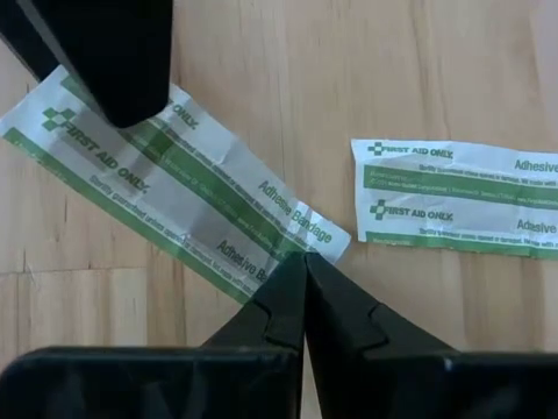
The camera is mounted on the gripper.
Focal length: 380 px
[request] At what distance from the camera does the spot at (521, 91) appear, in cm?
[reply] 12.9 centimetres
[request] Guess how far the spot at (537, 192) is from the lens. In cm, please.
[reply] 12.5 centimetres
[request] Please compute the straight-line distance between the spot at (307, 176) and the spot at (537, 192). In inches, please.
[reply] 3.0 inches
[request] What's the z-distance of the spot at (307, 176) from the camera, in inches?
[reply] 4.9 inches
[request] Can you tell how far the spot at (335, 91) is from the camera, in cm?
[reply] 12.7 centimetres
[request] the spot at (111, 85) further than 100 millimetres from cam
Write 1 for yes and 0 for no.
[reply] 0
